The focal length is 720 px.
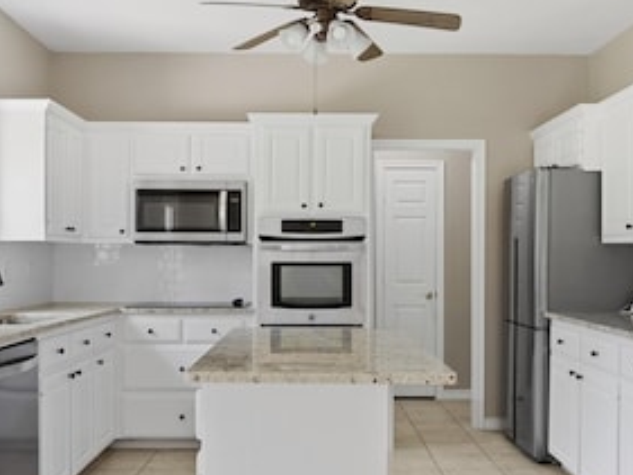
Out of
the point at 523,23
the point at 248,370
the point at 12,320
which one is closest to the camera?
the point at 248,370

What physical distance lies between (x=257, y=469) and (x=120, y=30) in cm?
361

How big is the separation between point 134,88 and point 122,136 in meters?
0.53

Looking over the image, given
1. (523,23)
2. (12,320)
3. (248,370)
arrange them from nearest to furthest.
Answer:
1. (248,370)
2. (12,320)
3. (523,23)

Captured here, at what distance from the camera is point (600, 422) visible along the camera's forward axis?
3.57 metres

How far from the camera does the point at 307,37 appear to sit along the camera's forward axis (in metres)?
3.32

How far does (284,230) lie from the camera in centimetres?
480

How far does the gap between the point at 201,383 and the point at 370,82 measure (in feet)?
12.1

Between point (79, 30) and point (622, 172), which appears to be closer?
point (622, 172)

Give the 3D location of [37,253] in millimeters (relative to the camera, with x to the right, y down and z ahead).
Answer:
(-1931, 113, 4955)

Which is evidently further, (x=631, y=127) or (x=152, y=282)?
(x=152, y=282)

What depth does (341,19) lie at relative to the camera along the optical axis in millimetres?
3392

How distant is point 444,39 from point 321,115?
3.48 feet

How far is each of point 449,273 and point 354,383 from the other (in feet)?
15.6

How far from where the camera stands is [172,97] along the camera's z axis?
17.6ft

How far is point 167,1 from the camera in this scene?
14.1 feet

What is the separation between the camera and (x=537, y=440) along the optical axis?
442 cm

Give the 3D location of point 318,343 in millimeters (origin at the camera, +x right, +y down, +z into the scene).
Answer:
(9, 410, 2746)

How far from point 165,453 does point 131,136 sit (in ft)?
7.13

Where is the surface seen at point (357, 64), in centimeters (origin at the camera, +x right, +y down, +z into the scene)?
(30, -128, 537)

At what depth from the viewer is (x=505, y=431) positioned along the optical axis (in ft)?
16.9

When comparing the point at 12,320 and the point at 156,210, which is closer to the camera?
the point at 12,320

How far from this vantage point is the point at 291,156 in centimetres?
483
